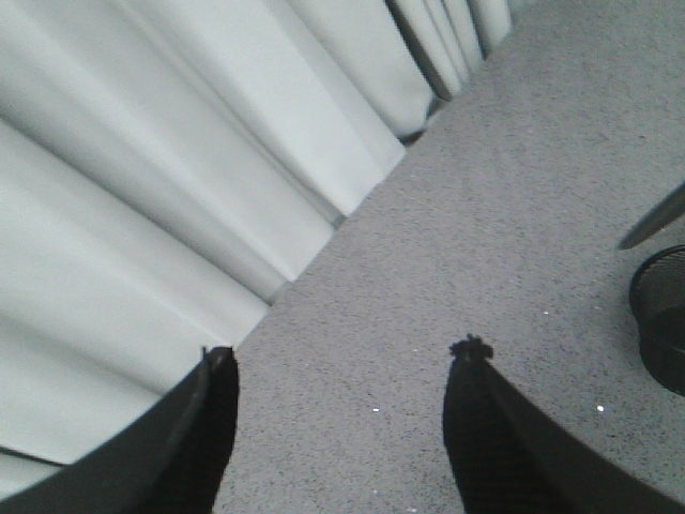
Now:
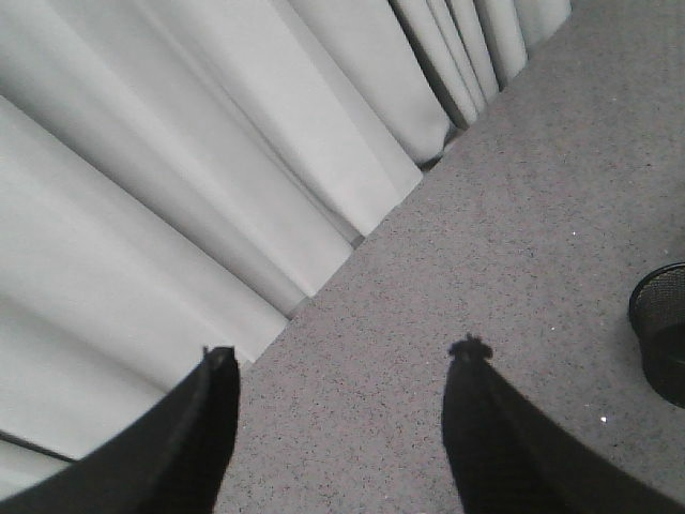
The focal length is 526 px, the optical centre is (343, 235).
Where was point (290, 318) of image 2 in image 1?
[271, 304]
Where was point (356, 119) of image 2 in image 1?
[335, 92]
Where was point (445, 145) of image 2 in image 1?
[428, 117]
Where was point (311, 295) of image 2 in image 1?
[292, 279]
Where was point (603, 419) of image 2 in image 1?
[599, 408]
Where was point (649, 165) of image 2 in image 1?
[642, 137]
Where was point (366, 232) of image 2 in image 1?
[348, 212]
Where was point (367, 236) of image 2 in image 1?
[349, 215]
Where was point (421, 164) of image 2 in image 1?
[403, 138]
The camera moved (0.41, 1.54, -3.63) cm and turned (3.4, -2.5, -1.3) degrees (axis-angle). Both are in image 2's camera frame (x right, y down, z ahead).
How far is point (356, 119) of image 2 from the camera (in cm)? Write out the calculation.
Match in image 1: (335, 92)
Lens distortion: small
Corrected for the turn = (335, 92) rotated by (-3.4, 2.5, 1.3) degrees = (361, 125)
Disparity in y = 125 - 119 = 6 px, too small to triangulate
Depth by eye ≈ 63.2 cm
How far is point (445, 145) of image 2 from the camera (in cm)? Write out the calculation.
Match in image 1: (428, 117)
Lens distortion: small
Corrected for the turn = (428, 117) rotated by (-3.4, 2.5, 1.3) degrees = (453, 151)
Disparity in x = 453 - 445 = 8 px, too small to triangulate
Depth by eye ≈ 81.0 cm
